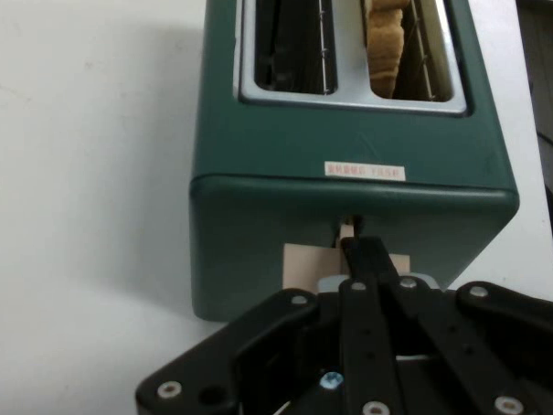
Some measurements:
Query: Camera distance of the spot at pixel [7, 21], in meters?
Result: 0.439 meters
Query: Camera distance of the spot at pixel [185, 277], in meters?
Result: 0.350 meters
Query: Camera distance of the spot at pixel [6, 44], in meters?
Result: 0.428 meters
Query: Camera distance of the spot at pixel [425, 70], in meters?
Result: 0.258 meters
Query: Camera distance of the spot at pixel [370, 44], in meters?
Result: 0.236 meters
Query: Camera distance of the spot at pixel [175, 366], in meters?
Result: 0.117 meters
